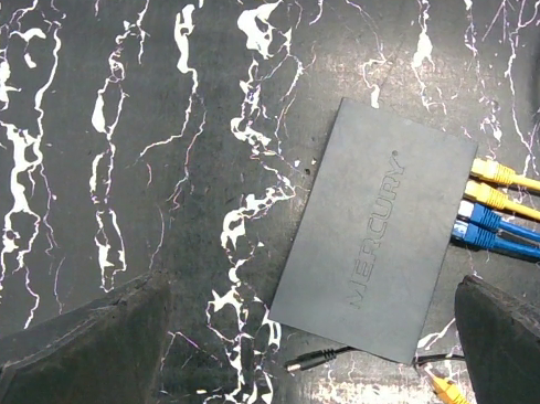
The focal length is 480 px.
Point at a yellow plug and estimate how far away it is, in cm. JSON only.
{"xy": [488, 171], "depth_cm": 33.5}
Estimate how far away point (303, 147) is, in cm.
34.6
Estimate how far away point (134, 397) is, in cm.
12.1
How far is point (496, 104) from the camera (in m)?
0.358
